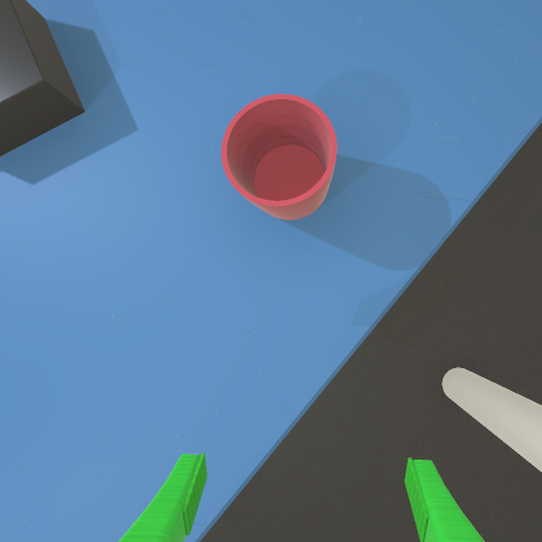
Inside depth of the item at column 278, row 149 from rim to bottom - 3.4 cm
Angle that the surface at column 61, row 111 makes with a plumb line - 0°
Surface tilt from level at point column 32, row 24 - 90°
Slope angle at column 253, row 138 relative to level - 84°
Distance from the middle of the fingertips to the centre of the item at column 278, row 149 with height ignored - 11.2 cm
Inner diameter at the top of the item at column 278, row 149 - 4.2 cm
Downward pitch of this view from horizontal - 78°
